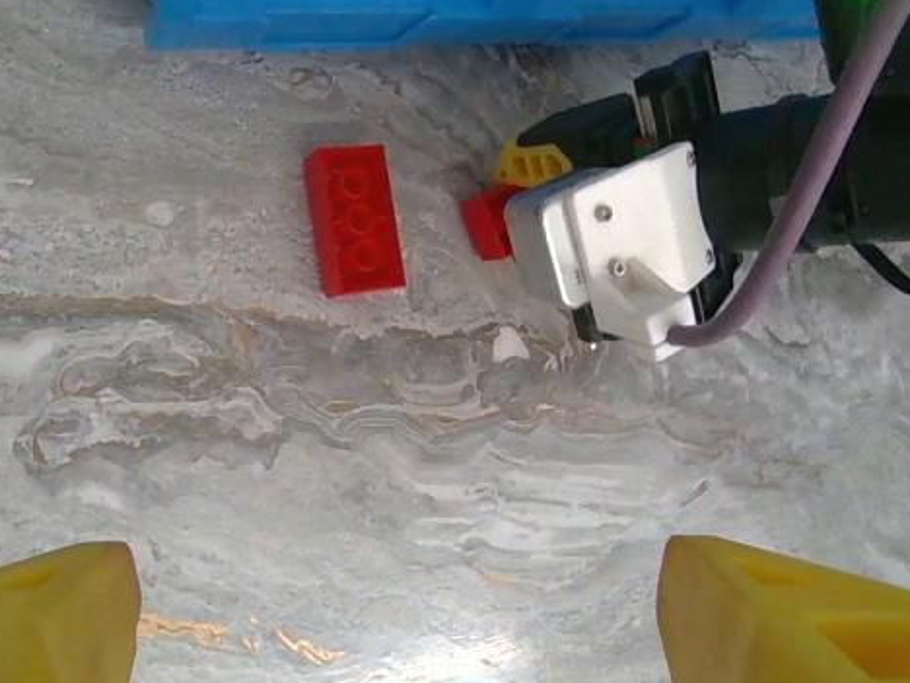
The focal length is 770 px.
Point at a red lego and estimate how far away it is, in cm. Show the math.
Pixel: (347, 178)
Edge pixels: (343, 147), (365, 291)
Size in pixels = sqrt((365 - 343)^2 + (291 - 147)^2) = 146 px
Physical size: about 6.3 cm
Depth = focal length * physical size / size in pixels = 770 * 6.3 / 146 = 33.2 cm
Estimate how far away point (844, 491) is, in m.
0.48
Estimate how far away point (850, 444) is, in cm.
48.8
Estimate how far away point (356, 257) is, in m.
0.33
